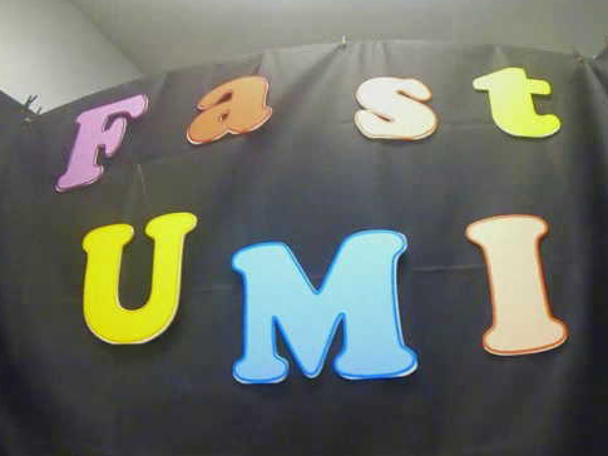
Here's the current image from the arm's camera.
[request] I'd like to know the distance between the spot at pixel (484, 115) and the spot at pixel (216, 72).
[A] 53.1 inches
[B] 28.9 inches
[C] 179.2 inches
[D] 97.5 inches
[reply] [B] 28.9 inches
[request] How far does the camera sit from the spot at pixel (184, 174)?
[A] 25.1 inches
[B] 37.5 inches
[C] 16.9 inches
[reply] [B] 37.5 inches
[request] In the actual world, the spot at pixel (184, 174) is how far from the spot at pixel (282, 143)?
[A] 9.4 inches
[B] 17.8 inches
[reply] [A] 9.4 inches
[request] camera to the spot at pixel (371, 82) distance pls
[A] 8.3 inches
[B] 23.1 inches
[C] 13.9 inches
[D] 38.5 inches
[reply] [D] 38.5 inches
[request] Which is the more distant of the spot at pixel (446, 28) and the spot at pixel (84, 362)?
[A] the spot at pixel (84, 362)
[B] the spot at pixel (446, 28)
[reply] [B] the spot at pixel (446, 28)
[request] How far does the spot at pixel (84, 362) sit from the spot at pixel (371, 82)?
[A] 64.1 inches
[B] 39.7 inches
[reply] [B] 39.7 inches
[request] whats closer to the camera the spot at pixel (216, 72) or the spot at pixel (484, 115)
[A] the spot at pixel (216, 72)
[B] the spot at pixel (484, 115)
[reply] [B] the spot at pixel (484, 115)
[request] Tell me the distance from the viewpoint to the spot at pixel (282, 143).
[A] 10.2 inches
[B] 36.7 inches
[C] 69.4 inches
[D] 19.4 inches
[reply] [B] 36.7 inches
